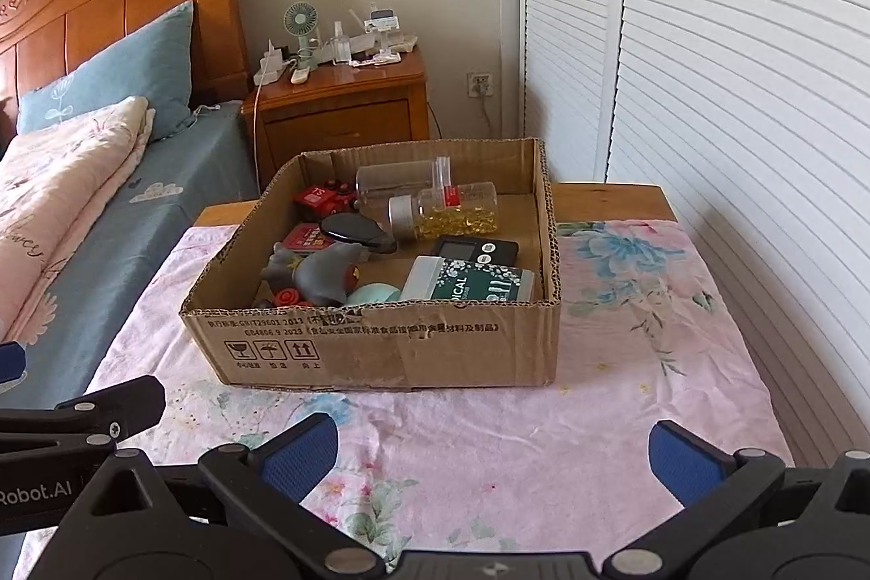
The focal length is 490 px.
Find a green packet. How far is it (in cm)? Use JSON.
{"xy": [433, 277], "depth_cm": 32.1}
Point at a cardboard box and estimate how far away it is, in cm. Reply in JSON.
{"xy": [437, 342], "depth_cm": 28.9}
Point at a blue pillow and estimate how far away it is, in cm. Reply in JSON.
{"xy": [148, 63], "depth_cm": 88.2}
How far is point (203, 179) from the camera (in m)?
0.85
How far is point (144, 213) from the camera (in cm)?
71.6
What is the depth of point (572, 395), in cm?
31.8
